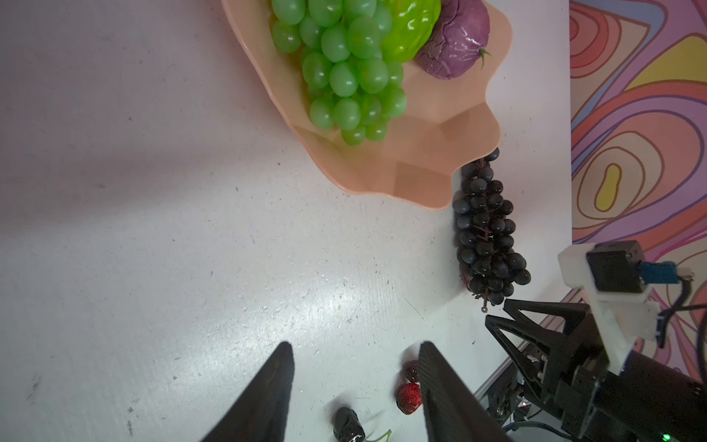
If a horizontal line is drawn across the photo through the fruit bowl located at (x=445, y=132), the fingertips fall below it.
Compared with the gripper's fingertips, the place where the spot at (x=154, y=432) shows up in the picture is lower.
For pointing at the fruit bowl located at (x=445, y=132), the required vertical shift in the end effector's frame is up.
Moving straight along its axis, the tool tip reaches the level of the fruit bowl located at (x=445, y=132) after 19 cm.
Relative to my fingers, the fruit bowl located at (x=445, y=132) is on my right.
